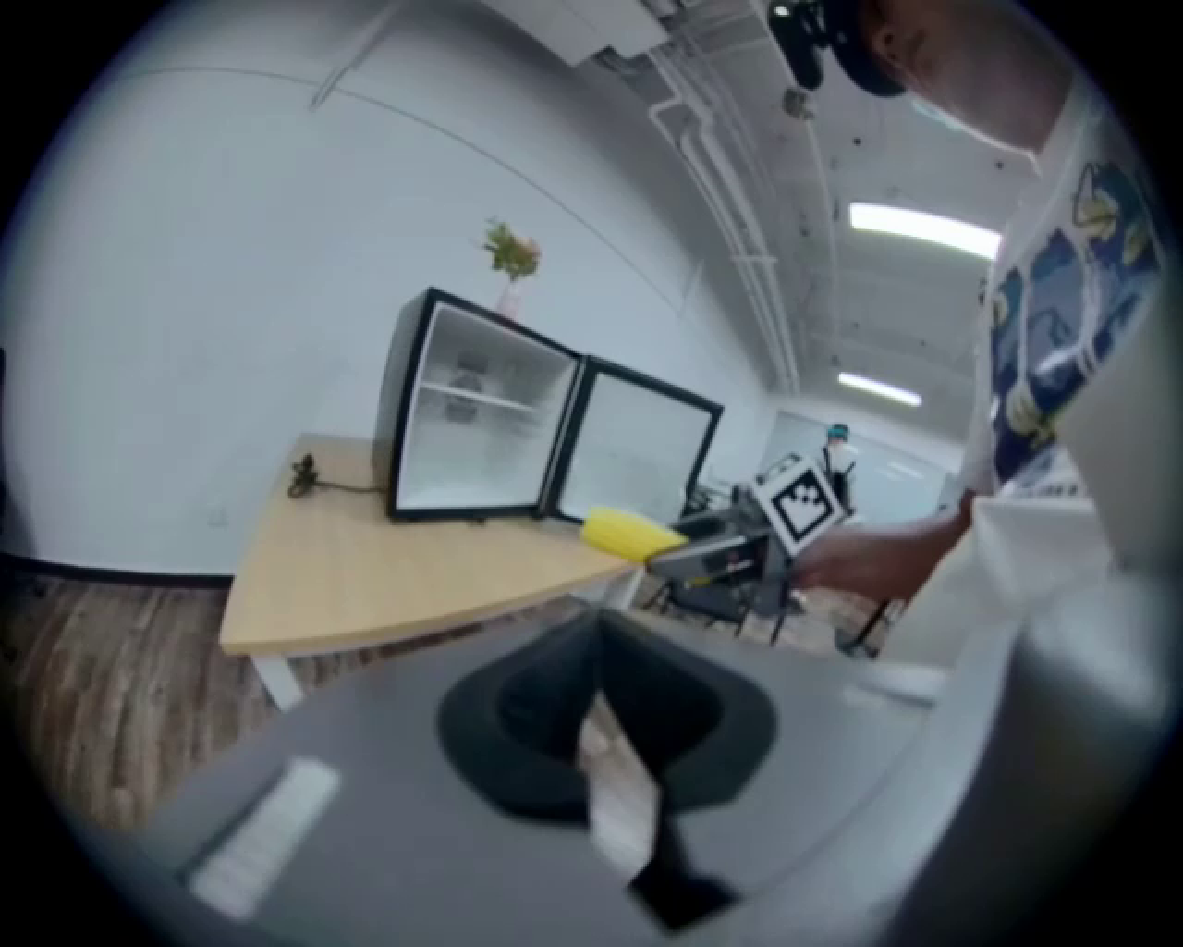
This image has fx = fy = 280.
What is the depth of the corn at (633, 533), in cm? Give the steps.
True size ≈ 4.8 cm
Endpoints: (624, 559), (640, 516)
Size in the image = √((640 − 624)² + (559 − 516)²) = 46 px
Distance = focal length × true size ÷ size in the image = 280 × 4.8 ÷ 46 = 29.2 cm
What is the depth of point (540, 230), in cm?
114.1
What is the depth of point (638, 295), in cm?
175.9
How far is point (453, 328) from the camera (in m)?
0.565
